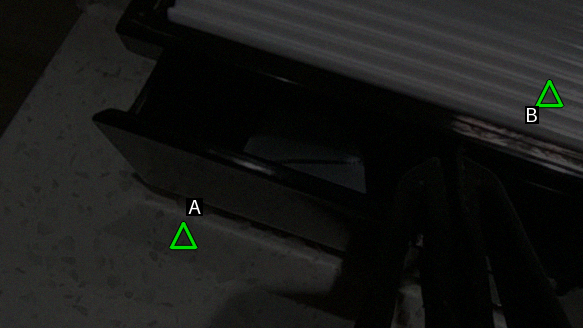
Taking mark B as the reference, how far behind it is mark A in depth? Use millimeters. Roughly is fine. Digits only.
58
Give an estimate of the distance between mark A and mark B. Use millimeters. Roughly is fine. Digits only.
118
